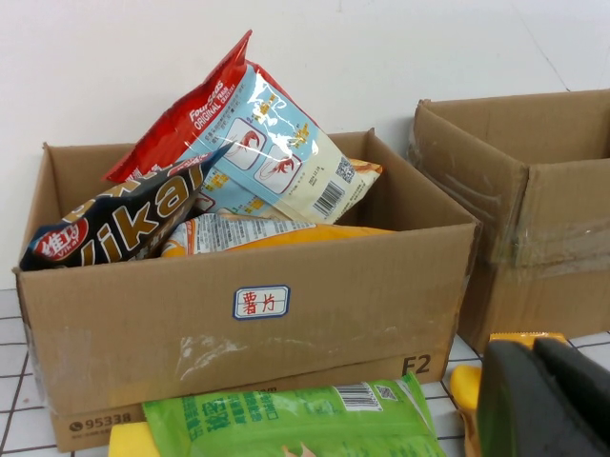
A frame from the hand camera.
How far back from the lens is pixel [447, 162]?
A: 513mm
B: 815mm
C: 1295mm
A
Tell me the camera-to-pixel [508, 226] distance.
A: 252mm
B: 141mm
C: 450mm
C
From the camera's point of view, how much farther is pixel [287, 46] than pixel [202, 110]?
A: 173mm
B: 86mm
B
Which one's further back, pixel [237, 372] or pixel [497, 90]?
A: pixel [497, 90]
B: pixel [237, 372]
A
